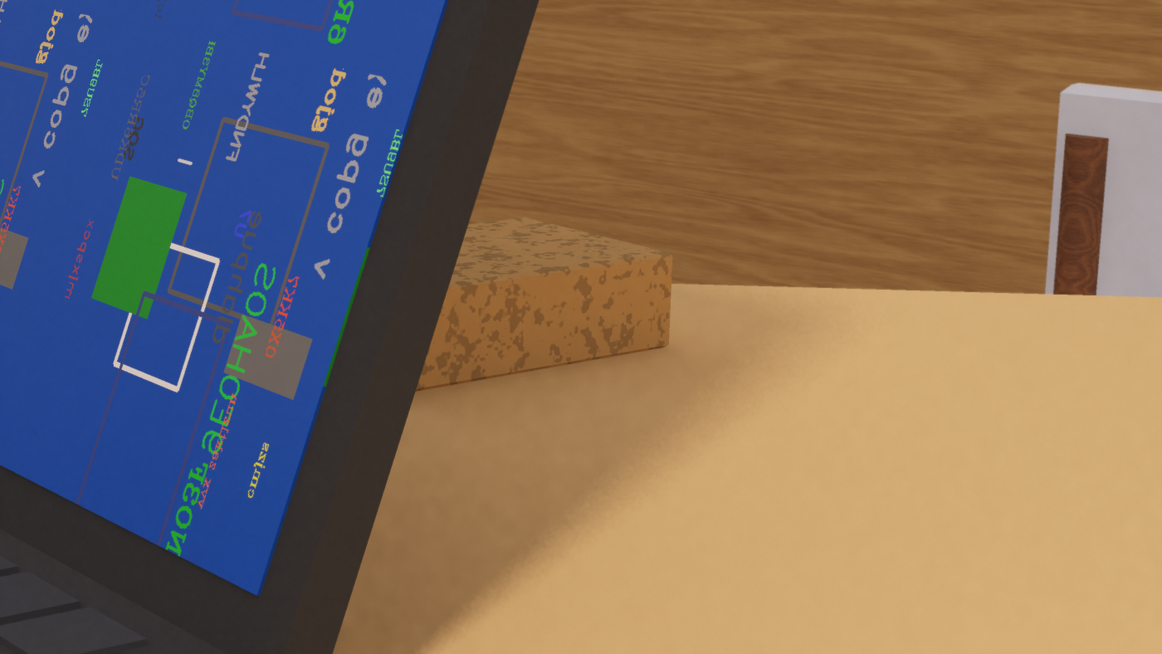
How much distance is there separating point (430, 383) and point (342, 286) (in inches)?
7.62

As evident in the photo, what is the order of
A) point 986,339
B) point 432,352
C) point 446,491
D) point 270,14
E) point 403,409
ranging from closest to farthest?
point 403,409, point 270,14, point 446,491, point 432,352, point 986,339

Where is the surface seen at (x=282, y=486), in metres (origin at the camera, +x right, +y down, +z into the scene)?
(-0.041, 0.022, 0.347)

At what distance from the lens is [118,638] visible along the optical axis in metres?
0.349

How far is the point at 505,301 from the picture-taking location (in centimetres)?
55.0

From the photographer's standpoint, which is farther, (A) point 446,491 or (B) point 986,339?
(B) point 986,339

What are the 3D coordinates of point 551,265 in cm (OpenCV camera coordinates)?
(-0.7, -1.4, 56.3)

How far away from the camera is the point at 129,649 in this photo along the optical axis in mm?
348

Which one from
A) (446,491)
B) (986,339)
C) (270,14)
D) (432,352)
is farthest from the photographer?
(986,339)

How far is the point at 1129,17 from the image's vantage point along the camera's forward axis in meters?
2.655

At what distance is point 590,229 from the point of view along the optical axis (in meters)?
3.064

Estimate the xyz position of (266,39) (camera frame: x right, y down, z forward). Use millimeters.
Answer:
(-47, -43, 375)

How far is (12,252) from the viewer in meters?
0.415

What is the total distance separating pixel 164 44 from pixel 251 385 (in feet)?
0.222

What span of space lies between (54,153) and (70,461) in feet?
0.183

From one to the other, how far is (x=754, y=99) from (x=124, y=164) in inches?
100.06

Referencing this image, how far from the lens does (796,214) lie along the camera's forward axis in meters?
2.908

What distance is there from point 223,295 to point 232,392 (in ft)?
0.053

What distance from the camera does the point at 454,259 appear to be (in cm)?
34.4

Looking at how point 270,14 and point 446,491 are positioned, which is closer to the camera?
point 270,14

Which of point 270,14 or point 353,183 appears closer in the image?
point 353,183

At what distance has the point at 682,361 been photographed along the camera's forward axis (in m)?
0.574

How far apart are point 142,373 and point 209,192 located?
0.029 metres
